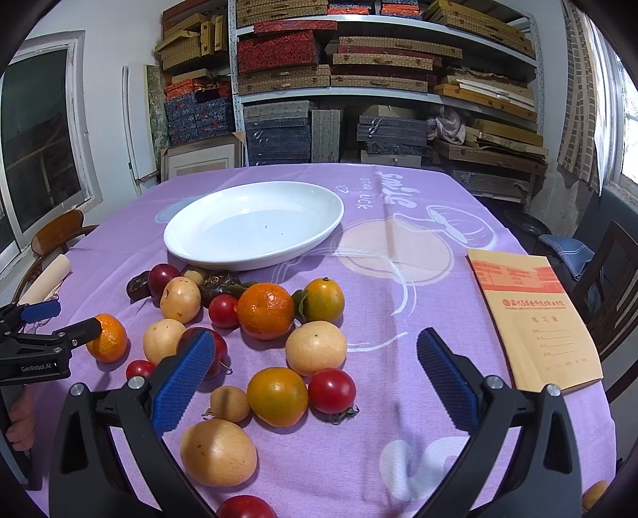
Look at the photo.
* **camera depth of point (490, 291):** 216 mm
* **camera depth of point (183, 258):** 239 mm
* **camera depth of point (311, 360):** 154 mm
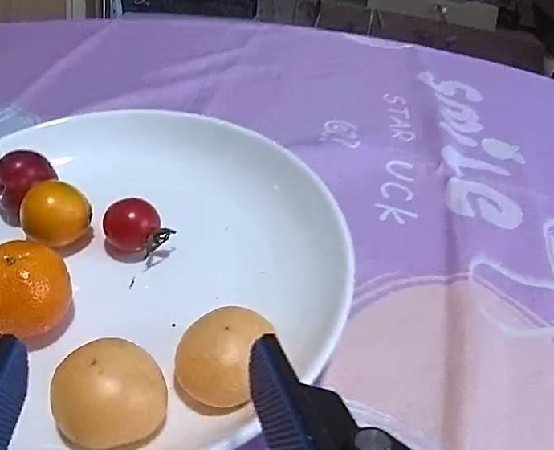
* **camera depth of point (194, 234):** 280 mm
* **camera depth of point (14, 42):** 544 mm
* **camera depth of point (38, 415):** 184 mm
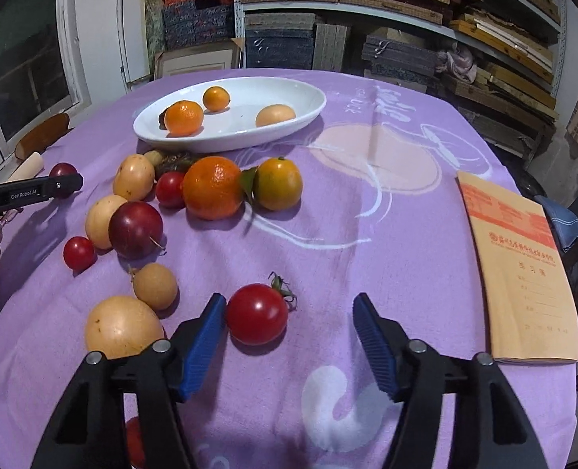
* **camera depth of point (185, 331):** 83 mm
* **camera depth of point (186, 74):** 627 mm
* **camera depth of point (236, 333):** 107 mm
